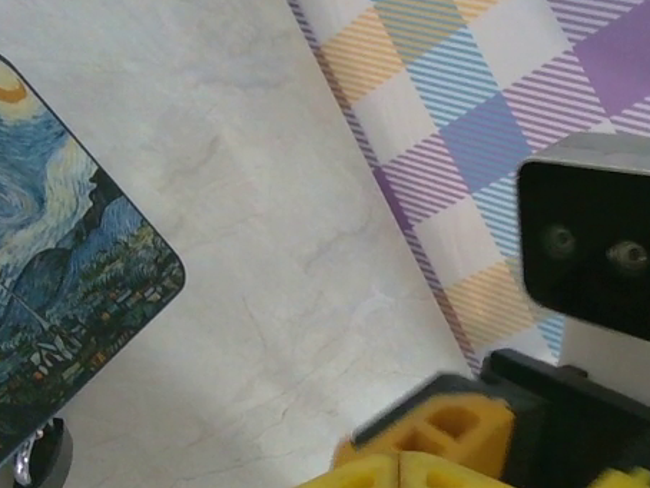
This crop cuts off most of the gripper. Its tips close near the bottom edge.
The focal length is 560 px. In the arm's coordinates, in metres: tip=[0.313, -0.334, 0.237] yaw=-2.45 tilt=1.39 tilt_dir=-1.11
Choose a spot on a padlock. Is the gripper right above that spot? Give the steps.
Padlock: pixel (37, 471)
Spot straight below the gripper: below the image
Offset right in the image ~ 0.007 m
Offset up in the image ~ 0.063 m
Image right, in the arm's axes = (cos(yaw), sin(yaw)) = (cos(-2.45), sin(-2.45)) = (-0.770, -0.638)
Image up, in the arm's axes = (-sin(yaw), cos(yaw)) = (0.638, -0.770)
Move = offset right * image right + offset up * image up = 0.007 * (-0.770, -0.638) + 0.063 * (0.638, -0.770) = (0.035, -0.053) m
New position = tip + move = (0.313, -0.334) + (0.035, -0.053) = (0.348, -0.387) m
Length of the move = sqrt(0.035**2 + (-0.053)**2) = 0.064 m
Lined up (within 0.02 m)? 0.064 >= 0.02, so no
